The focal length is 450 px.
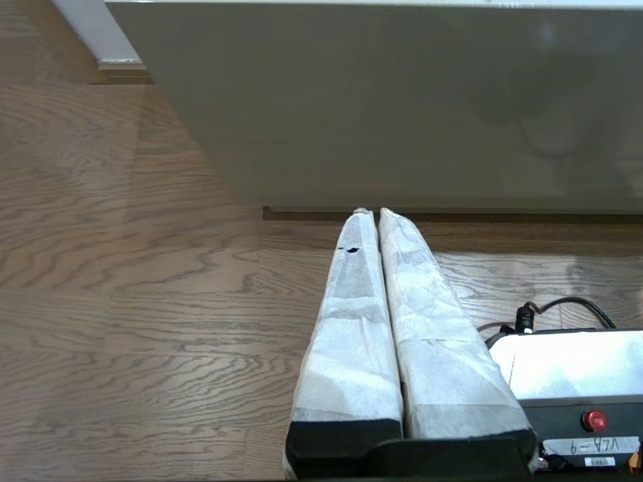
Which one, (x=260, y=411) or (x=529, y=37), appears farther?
(x=260, y=411)

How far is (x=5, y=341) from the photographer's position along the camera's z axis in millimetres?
974

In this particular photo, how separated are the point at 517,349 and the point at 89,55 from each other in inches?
44.20

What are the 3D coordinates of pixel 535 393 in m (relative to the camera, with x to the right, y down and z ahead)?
(0.311, 0.222, 0.636)

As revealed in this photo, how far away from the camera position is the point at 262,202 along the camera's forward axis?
90.3 cm

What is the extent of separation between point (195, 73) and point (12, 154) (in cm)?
84.1

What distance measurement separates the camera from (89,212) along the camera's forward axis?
104.4 centimetres

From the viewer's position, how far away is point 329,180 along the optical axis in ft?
2.583

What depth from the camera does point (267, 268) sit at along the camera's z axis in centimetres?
98.2

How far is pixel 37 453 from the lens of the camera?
0.909 meters

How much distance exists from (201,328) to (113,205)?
14.10 inches

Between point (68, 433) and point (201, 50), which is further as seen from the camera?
point (68, 433)

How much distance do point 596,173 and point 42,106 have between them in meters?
1.234

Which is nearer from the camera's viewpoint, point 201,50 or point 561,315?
point 201,50

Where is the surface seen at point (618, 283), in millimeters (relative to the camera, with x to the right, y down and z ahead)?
(626, 90, 919)

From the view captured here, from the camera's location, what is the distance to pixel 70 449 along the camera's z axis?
0.906m

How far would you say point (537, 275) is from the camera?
937mm
